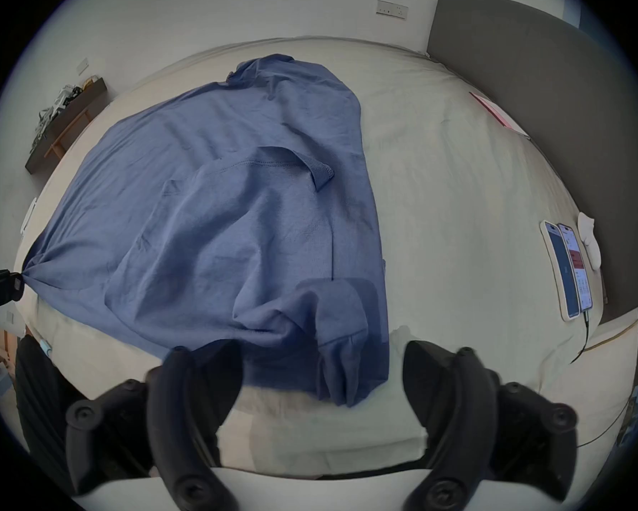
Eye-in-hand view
The spot at (x=272, y=84) sits 257 millimeters from the camera.
From the lens, the spot at (x=324, y=171) is about 161 millimeters away.
In camera coordinates, the spot at (x=155, y=332) has a depth of 115 millimeters.
The distance from the camera to the spot at (x=400, y=267) is 149 millimeters.
Along the camera's viewing axis, the spot at (x=295, y=129) is 216 millimeters out.
From the viewpoint of this photo, the spot at (x=191, y=291) is 130 millimeters away.
The spot at (x=234, y=286) lies at roughly 132 millimeters from the camera.
